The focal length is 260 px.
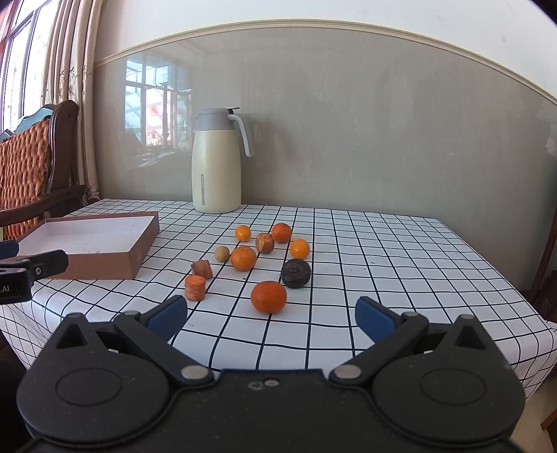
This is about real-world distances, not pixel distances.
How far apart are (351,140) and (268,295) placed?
0.56 m

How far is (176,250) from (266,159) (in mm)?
400

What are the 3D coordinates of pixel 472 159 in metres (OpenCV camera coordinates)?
(0.636, -0.247, 0.614)

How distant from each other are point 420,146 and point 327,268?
1.707 feet

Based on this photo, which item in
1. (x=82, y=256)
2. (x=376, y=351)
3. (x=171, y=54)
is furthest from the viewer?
(x=171, y=54)

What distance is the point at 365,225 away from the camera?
2.021ft

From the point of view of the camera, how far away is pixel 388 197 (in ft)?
2.33

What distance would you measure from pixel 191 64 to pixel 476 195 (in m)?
1.01

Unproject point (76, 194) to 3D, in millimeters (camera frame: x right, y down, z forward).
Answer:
(-718, -157, 749)

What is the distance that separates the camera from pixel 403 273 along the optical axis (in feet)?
1.29

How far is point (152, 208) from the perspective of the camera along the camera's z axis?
27.86 inches

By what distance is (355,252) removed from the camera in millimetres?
472

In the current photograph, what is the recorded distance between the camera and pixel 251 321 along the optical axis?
0.29 metres

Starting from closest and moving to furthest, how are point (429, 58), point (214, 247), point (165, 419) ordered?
point (165, 419) → point (214, 247) → point (429, 58)

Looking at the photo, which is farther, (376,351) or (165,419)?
(376,351)

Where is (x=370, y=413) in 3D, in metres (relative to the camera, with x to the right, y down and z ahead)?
(0.021, 0.037, 0.042)

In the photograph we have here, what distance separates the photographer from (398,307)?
0.31 meters

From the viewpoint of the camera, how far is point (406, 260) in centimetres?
44.2

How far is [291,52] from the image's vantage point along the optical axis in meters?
0.61

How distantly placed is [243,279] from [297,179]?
0.44 meters

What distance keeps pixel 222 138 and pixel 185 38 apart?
1.409 feet

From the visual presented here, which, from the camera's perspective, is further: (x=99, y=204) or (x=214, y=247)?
(x=99, y=204)

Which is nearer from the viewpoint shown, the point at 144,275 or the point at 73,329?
the point at 73,329
